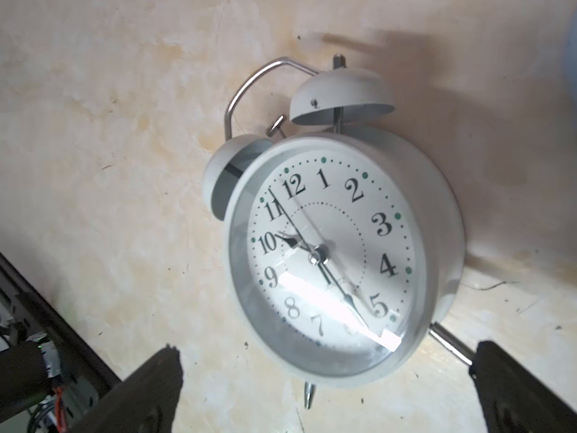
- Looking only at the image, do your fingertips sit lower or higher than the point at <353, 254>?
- Lower.
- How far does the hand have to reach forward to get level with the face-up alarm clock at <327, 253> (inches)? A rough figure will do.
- 2 inches.
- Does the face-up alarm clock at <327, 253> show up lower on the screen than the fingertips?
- No.
